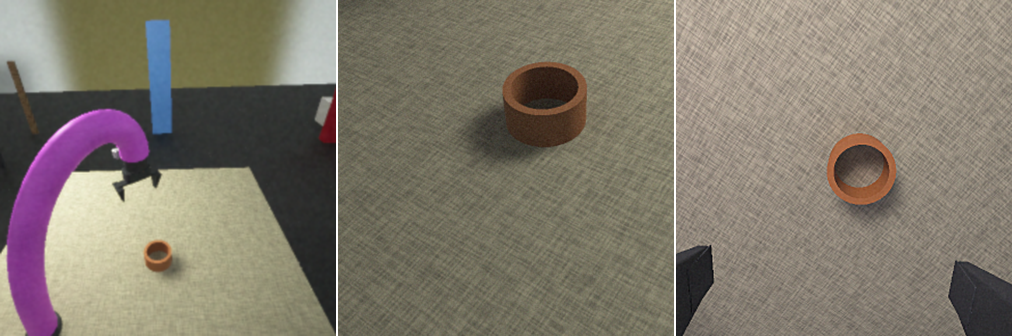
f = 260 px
Query: Give the depth of pixel (784, 324) relative to the camera. In mm, please.
Result: Around 472 millimeters.
Query: Relative to the camera, is pixel (881, 233) farther off than pixel (803, 45)?
Result: Yes.
Query: How far is pixel (695, 86) from where the picture was taken, in mm?
Result: Around 369 millimeters.
